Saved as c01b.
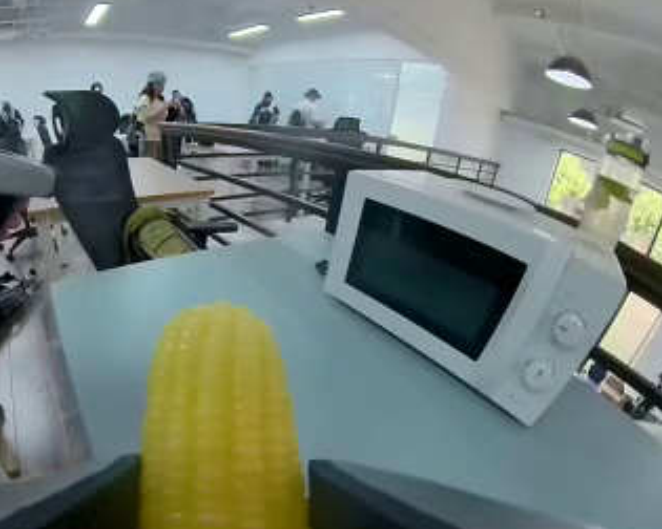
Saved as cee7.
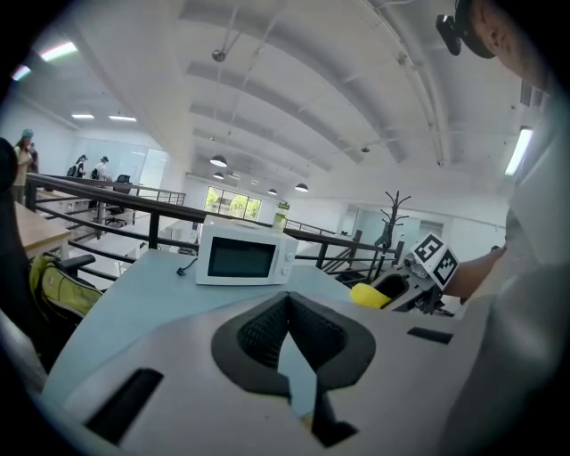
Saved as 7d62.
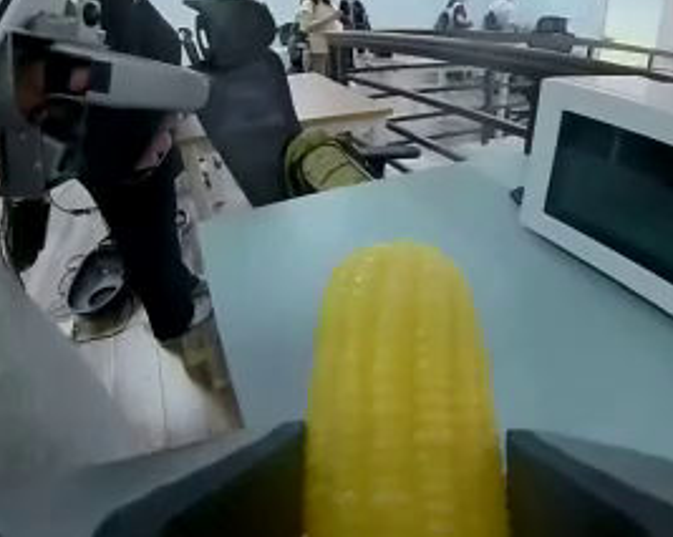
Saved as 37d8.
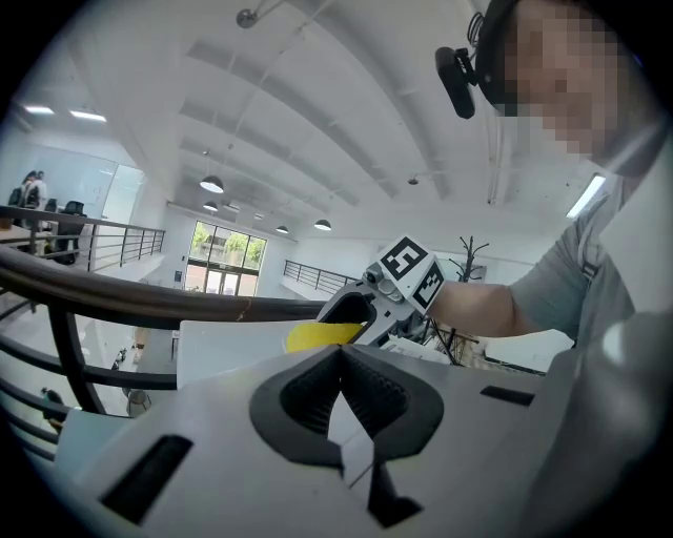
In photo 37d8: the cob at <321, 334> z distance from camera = 18.4cm.
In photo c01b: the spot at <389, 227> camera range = 53.8cm.
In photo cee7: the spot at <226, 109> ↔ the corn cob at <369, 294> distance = 484.1cm.
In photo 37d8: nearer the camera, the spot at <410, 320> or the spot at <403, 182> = The spot at <410, 320>.
